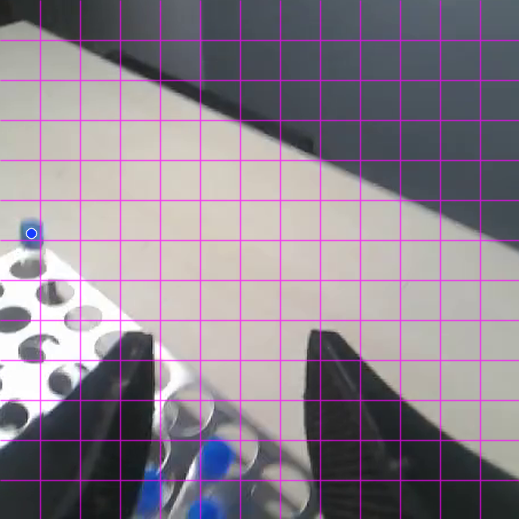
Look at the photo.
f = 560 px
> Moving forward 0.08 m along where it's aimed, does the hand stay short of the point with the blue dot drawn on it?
yes
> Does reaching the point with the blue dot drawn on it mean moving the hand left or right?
left
